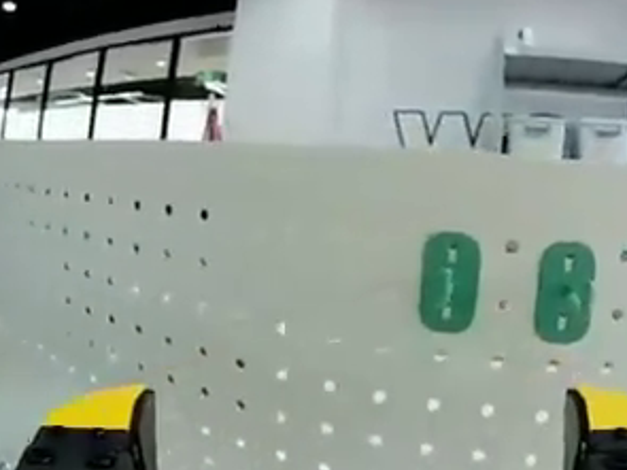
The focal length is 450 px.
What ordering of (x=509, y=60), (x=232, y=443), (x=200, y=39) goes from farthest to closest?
(x=200, y=39)
(x=509, y=60)
(x=232, y=443)

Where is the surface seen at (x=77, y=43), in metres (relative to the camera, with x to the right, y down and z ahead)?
(-2.822, -2.121, 4.387)

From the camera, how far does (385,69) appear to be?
260.3 centimetres

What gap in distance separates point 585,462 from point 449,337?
0.12 meters

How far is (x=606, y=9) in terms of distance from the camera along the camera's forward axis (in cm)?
206.7

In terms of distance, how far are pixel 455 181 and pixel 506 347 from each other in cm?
7.8

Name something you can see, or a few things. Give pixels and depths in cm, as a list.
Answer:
- pegboard [311,405]: 22.1 cm

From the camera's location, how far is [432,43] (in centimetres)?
248.9

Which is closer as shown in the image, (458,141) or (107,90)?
(458,141)

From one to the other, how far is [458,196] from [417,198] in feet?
0.06

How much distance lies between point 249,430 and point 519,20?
9.144 feet

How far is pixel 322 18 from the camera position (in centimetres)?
249.6

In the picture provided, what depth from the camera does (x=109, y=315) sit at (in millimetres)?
276

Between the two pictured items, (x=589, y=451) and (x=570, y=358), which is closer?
(x=589, y=451)

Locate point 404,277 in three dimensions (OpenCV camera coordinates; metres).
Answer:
(0.040, 0.019, 0.197)

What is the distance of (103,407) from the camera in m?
0.09

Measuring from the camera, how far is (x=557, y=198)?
0.17 m

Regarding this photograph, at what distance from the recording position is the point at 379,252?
0.660ft
